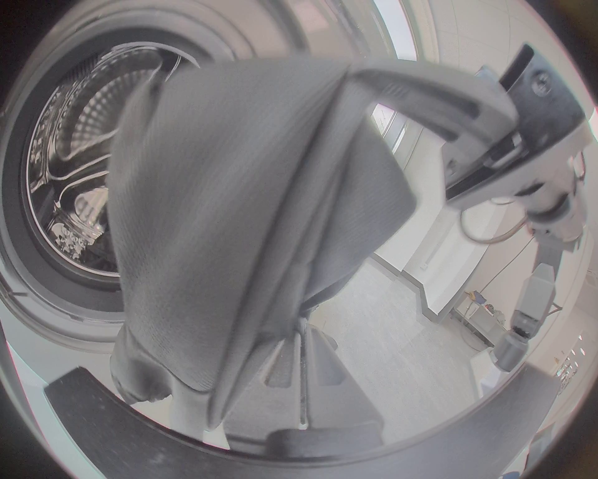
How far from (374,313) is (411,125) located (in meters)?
2.068

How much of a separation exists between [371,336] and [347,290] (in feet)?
1.312

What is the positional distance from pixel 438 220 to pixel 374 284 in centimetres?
119.4

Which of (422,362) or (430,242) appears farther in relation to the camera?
(430,242)

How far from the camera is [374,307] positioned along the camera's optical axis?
3.566ft

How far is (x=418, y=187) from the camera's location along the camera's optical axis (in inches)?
64.51

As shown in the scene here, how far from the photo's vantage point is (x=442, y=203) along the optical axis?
1.526 metres

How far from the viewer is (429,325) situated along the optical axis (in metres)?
1.195

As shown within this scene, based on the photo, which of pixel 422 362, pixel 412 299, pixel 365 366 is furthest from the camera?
pixel 412 299

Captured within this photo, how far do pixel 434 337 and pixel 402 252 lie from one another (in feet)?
3.613

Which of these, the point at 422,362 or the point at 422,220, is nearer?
the point at 422,362

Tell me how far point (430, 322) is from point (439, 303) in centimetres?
25.7

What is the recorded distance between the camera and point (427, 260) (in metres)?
1.779

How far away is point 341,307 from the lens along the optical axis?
924mm

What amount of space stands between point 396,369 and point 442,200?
1.899 metres

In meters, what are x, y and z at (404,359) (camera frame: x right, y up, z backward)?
(0.604, -0.689, -0.688)

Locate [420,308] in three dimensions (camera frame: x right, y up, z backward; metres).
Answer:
(1.349, -0.765, -1.439)

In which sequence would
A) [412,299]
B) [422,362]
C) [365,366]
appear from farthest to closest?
[412,299] > [422,362] > [365,366]

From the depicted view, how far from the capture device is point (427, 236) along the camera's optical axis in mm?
1704

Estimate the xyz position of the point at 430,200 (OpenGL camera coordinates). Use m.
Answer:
(1.590, 0.461, -1.590)

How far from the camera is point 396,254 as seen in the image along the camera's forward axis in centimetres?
191.6

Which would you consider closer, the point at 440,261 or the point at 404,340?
the point at 404,340

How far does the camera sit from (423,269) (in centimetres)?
182.0
